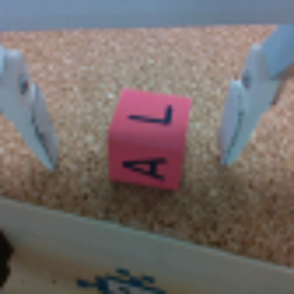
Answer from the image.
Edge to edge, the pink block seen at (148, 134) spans 3cm.
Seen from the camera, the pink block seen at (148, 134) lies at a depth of 16cm.
